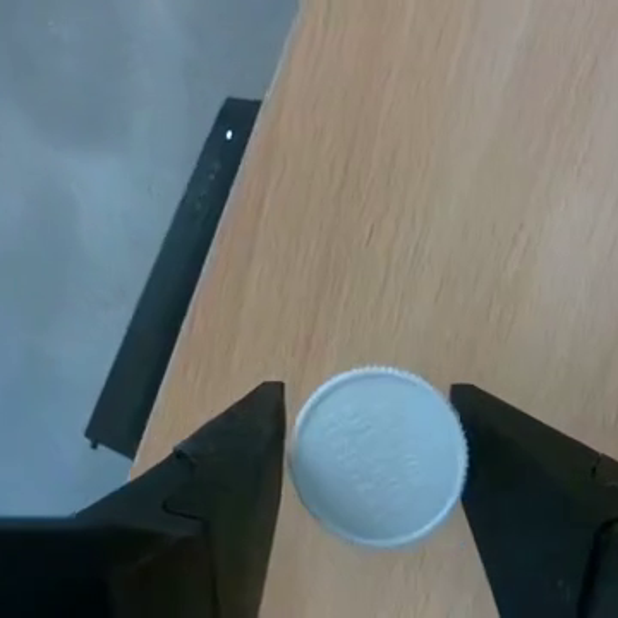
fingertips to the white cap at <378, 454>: 3.8 centimetres
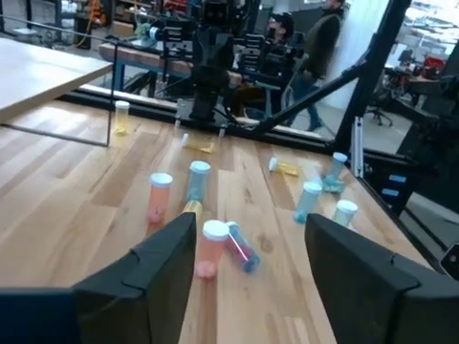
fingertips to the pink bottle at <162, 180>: 27.2 centimetres
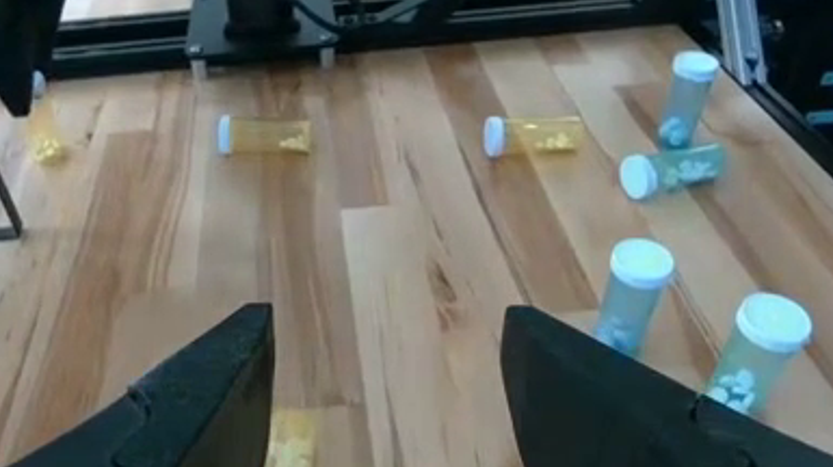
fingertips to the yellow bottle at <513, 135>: 38.6 centimetres
